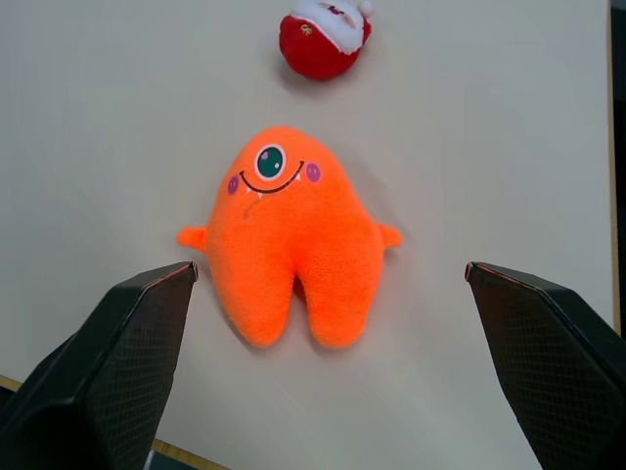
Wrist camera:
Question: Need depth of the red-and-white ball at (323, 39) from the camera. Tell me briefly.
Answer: The depth of the red-and-white ball at (323, 39) is 25.0 centimeters.

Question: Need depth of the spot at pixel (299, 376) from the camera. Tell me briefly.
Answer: The depth of the spot at pixel (299, 376) is 21.3 centimeters.

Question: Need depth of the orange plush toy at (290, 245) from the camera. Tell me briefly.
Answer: The depth of the orange plush toy at (290, 245) is 19.6 centimeters.

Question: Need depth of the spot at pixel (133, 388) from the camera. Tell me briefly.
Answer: The depth of the spot at pixel (133, 388) is 6.6 centimeters.

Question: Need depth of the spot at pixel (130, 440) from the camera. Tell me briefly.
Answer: The depth of the spot at pixel (130, 440) is 6.6 centimeters.

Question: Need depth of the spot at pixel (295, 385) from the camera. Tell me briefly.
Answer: The depth of the spot at pixel (295, 385) is 21.2 centimeters.

